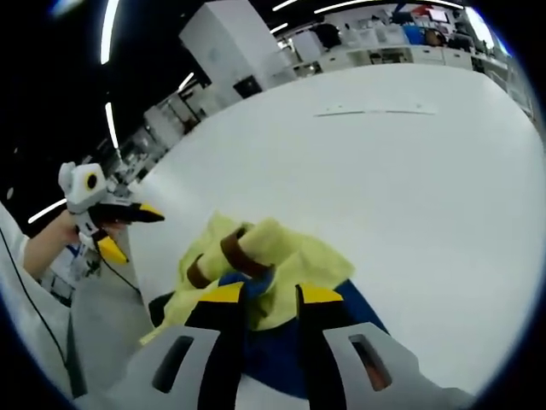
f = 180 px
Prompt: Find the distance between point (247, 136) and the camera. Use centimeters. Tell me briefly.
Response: Point (247, 136) sits 54.0 cm from the camera.

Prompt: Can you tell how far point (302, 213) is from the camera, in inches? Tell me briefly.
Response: Measured from the camera, point (302, 213) is 8.9 in away.

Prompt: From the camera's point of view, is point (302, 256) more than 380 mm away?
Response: No

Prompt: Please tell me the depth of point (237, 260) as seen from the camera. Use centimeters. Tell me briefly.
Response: Along the camera's viewing axis, point (237, 260) is 16.8 cm out.

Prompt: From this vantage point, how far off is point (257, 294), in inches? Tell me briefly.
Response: Point (257, 294) sits 6.1 in from the camera.

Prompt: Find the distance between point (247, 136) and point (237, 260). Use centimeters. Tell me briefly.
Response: Taking depth into account, point (247, 136) and point (237, 260) are 46.1 cm apart.

